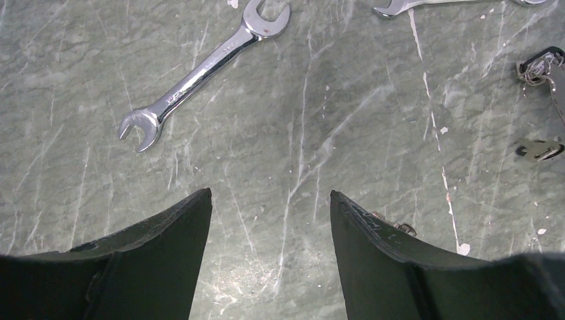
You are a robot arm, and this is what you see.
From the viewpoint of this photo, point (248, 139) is 30.8 centimetres away.
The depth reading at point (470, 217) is 29.5 centimetres.
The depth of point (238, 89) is 30.8 centimetres.
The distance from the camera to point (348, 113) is 30.1 centimetres.
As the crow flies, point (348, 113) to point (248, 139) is 11.0 centimetres.
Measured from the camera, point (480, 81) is 29.3 centimetres away.
